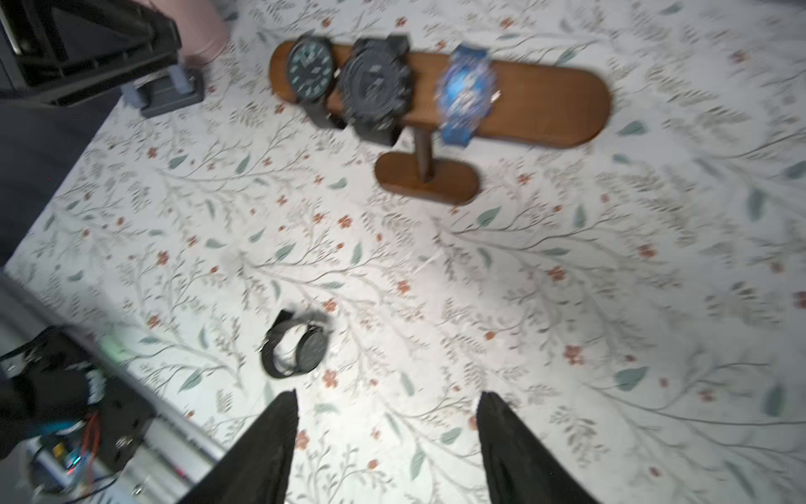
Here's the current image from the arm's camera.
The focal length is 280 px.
**Suppose a camera move to centre the dark wooden stand @ (545, 109) is too small. Which side of centre will the dark wooden stand @ (545, 109) still be on, left or right?**
right

**Imagine a barrier running down the left edge of the frame. Which would be nearer to it sideways, the loose black watch @ (297, 348) or the blue watch @ (466, 92)?**
the loose black watch

**If the image's left-right axis were reversed, which side of the blue watch @ (466, 92) would the loose black watch @ (297, 348) be on: left or right?**
right

**Looking at a transparency of this image from the side where it reads correctly, is the dark wooden stand @ (545, 109) to the right or left?**
right

